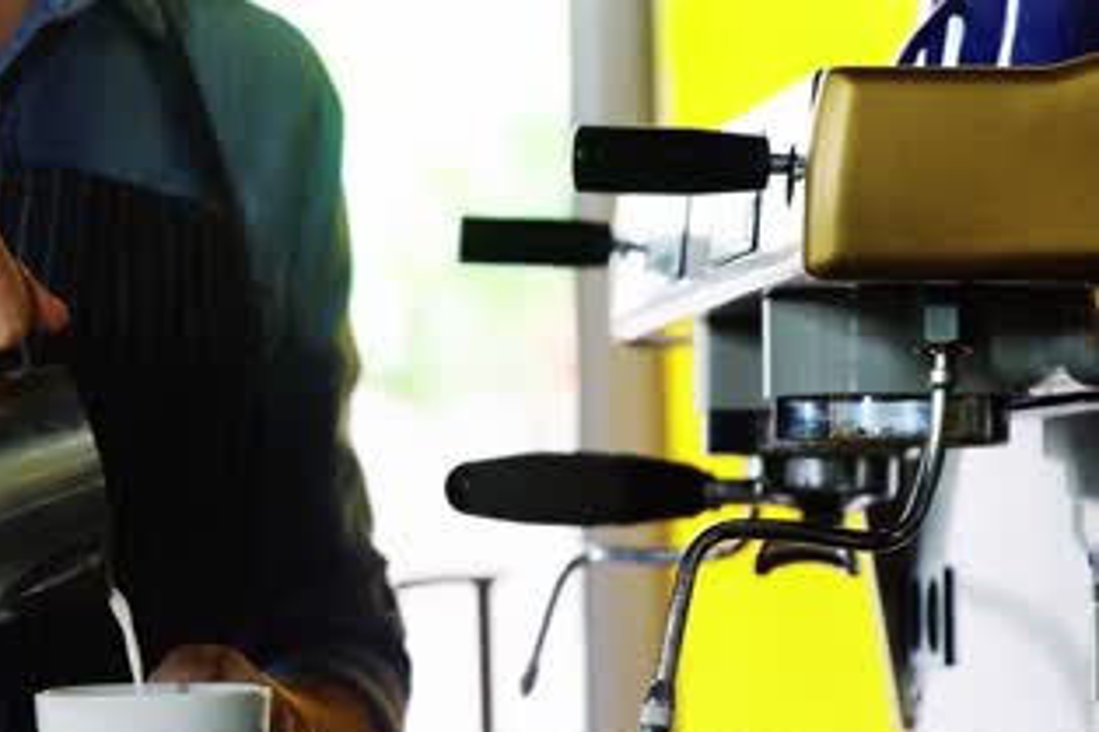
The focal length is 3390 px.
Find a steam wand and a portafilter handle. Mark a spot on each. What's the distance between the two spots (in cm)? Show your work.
Steam wand: pixel (799, 534), depth ≈ 129.7 cm
Portafilter handle: pixel (586, 488), depth ≈ 147.0 cm
Offset across the image ≈ 6.8 cm
Depth offset = 147.0 - 129.7 = 17.3 cm
Distance = sqrt(offset across the image^2 + depth offset^2) = sqrt(6.8^2 + 17.3^2) = 18.6 cm
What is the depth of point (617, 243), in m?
1.52
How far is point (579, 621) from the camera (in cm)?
196.9
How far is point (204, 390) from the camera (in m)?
1.73
